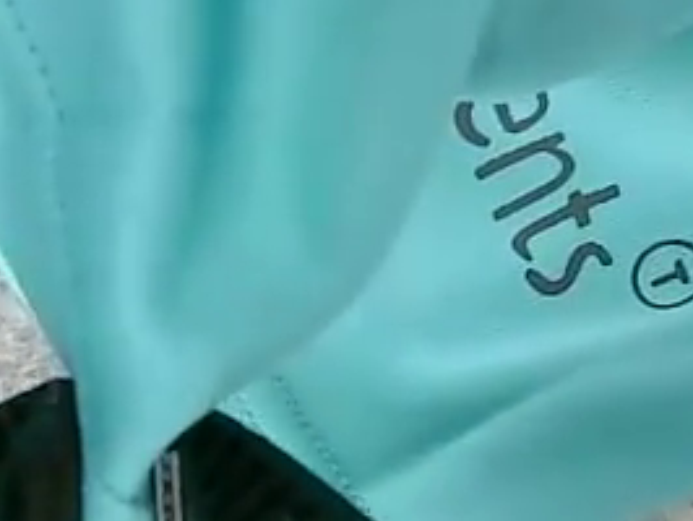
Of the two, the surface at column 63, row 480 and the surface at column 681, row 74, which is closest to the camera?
the surface at column 63, row 480
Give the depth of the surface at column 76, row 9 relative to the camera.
~0.127 m
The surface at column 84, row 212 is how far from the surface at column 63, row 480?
~0.033 m
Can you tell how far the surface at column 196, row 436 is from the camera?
~0.124 m
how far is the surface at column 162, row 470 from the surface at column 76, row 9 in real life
~0.051 m
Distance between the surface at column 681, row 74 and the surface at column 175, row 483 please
~0.087 m
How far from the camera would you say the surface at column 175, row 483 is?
~0.121 m
